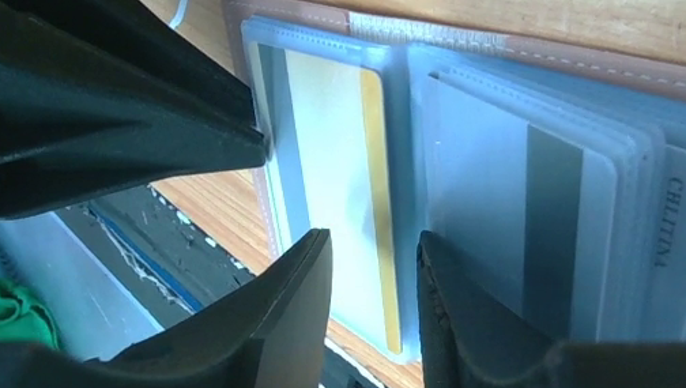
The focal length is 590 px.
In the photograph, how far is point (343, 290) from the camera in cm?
18.3

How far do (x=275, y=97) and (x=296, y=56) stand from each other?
19mm

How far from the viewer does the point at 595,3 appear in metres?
0.099

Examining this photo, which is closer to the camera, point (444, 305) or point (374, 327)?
point (444, 305)

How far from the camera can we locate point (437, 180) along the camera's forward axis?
0.133 m

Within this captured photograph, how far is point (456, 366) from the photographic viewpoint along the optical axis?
0.214ft

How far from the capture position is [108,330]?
0.523 meters

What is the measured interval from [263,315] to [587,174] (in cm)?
5.8

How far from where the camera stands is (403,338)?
16.9 cm

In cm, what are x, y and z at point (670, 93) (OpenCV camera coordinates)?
(5.7, -1.7, 9.6)

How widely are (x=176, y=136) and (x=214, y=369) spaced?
0.111 metres

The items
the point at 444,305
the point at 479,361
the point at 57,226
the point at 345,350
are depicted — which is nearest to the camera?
the point at 479,361

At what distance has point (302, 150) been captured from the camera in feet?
0.550

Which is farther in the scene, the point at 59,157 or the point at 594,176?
the point at 59,157

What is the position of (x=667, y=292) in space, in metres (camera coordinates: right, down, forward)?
(0.060, 0.018, 0.103)

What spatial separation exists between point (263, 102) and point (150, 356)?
0.111m

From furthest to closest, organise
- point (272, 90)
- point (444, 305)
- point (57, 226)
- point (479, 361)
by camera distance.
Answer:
point (57, 226), point (272, 90), point (444, 305), point (479, 361)

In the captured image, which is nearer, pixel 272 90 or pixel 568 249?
pixel 568 249

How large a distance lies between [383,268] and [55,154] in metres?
0.096

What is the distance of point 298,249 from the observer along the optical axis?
0.420 feet

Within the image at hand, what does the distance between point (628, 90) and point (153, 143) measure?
123mm

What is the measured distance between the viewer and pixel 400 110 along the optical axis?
136mm

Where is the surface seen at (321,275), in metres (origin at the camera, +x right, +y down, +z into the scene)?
(-0.004, 0.018, 0.133)
